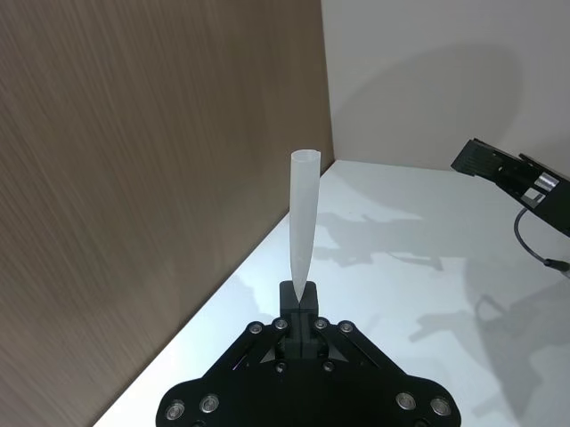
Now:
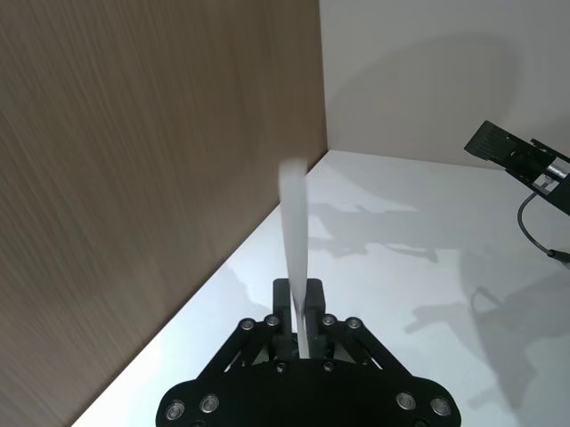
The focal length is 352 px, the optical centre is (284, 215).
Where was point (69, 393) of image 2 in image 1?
[85, 401]
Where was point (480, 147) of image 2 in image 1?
[466, 164]
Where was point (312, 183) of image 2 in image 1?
[318, 193]
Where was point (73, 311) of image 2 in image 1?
[88, 322]
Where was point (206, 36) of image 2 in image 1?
[211, 57]
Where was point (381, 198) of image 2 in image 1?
[387, 207]
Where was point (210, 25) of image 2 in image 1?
[216, 46]
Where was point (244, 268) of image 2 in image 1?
[252, 278]
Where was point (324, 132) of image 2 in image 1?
[330, 142]
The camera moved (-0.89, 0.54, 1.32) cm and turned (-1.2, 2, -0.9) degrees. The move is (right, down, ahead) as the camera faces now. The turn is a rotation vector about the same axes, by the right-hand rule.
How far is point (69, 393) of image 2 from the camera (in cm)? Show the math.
In image 1: (85, 401)
Lens distortion: small
With the camera's turn undone = (85, 401) rotated by (1.2, -2, 0.9) degrees = (68, 392)
Shift in x = 68 - 69 = -1 px, too small to triangulate
Depth ~ 34.9 cm
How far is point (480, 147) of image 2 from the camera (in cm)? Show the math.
In image 1: (466, 164)
Lens distortion: small
With the camera's turn undone = (466, 164) rotated by (1.2, -2, 0.9) degrees = (452, 160)
Shift in x = 452 - 480 = -28 px
Pixels from centre = 452 - 284 = 168 px
Depth = (focal length * move right - pixels from centre * move ahead) / shift = (352 * (-0.89) - 168 * 1.32) / (-28) = (-313.28 - 221.76) / (-28) = -535.04 / (-28) = 19.1 cm
